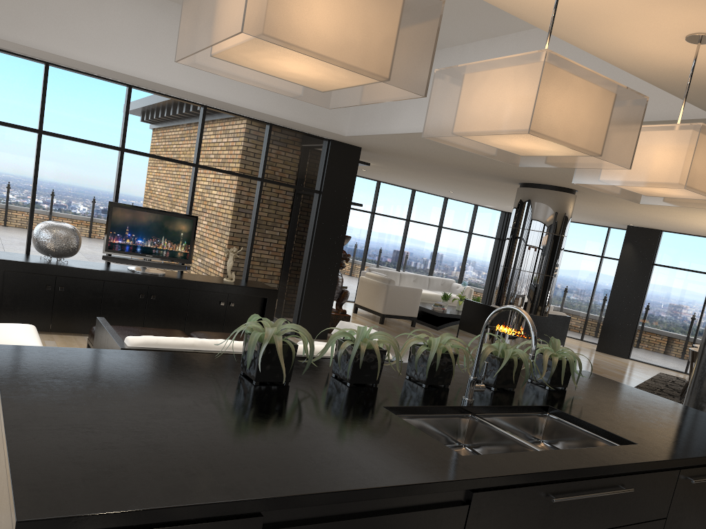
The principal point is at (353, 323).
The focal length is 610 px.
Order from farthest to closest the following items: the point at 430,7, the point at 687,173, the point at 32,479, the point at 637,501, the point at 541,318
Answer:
the point at 541,318 → the point at 687,173 → the point at 637,501 → the point at 430,7 → the point at 32,479

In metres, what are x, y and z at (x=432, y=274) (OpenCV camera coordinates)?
(1.92, -1.17, 14.71)

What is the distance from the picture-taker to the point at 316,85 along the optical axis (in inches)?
75.1

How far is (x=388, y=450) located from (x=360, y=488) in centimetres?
30

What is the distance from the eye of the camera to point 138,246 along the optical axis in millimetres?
6749

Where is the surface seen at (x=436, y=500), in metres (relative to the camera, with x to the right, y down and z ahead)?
(0.22, 0.46, 1.59)

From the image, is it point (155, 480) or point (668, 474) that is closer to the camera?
point (155, 480)

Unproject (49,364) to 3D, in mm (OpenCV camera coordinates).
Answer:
(-950, 131, 1903)

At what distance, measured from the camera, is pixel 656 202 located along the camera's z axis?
9.98 ft

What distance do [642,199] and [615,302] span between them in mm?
10605

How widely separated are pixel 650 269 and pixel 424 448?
12301mm

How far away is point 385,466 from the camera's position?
1.59 m

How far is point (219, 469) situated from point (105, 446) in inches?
10.6

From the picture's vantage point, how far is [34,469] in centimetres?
123

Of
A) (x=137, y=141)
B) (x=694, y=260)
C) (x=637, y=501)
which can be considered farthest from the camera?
(x=694, y=260)

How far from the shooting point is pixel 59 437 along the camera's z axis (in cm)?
140

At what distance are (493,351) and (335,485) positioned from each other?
1576mm

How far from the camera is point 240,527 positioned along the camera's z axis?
127 cm

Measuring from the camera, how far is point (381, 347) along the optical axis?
2.41m

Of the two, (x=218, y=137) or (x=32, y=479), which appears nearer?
(x=32, y=479)

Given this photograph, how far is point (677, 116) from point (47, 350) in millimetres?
4007

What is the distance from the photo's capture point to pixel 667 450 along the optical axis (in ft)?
7.40

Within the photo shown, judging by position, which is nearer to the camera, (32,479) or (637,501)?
(32,479)
